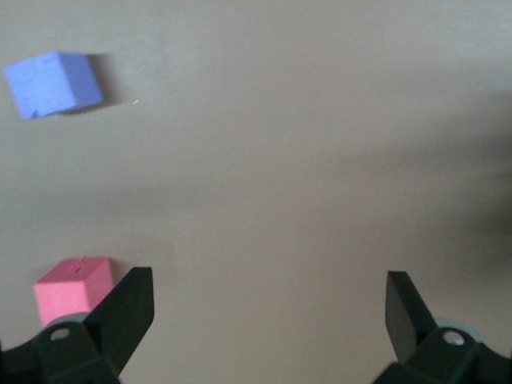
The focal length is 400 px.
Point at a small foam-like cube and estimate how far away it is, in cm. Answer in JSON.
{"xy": [52, 83], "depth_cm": 40.7}
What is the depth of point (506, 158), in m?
0.476
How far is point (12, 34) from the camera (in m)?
0.454
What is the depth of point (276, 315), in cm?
51.8
